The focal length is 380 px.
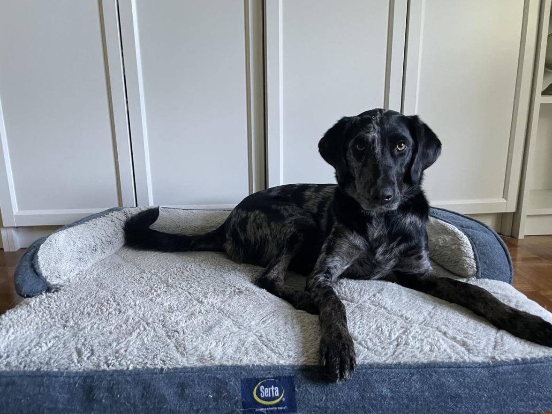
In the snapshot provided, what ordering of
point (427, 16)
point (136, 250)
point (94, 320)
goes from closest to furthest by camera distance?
point (94, 320), point (136, 250), point (427, 16)

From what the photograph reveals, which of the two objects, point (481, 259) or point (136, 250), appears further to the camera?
point (136, 250)

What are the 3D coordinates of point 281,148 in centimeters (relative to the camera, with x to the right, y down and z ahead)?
(3, -36, 234)

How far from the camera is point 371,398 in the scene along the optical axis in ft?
3.07

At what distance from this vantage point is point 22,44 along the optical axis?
84.5 inches

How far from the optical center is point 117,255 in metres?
1.81

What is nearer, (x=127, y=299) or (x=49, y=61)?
(x=127, y=299)

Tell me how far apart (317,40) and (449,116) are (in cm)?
95

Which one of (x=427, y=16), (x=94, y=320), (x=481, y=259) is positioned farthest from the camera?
(x=427, y=16)

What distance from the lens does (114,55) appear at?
2.16m

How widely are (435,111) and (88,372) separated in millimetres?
2267

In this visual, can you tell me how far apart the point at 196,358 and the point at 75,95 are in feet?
6.10

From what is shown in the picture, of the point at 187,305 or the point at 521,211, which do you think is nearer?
the point at 187,305

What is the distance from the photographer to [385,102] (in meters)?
2.35

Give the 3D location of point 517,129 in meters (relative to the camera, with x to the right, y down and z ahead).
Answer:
(1.53, -0.49, 2.43)

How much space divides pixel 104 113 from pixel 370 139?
5.34ft

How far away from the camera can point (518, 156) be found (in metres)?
2.47

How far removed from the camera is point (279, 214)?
174cm

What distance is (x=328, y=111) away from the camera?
232 cm

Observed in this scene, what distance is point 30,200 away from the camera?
2.34 meters

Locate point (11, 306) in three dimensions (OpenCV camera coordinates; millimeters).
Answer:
(-1121, 423, 1623)

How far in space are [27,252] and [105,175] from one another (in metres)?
0.92

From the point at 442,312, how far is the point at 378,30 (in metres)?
1.72
